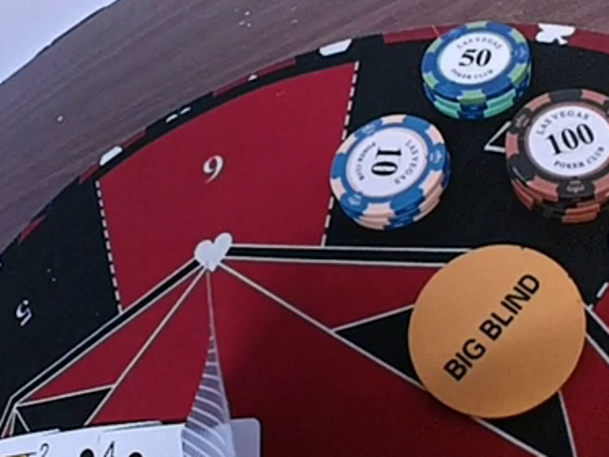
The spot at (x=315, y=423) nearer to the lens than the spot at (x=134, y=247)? yes
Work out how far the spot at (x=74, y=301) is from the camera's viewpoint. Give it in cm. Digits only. 22.7
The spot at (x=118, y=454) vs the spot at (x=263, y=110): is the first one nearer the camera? yes
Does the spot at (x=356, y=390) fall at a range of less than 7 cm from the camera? no
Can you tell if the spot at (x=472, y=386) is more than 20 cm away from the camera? no
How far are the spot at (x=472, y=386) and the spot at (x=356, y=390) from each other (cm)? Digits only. 3.4
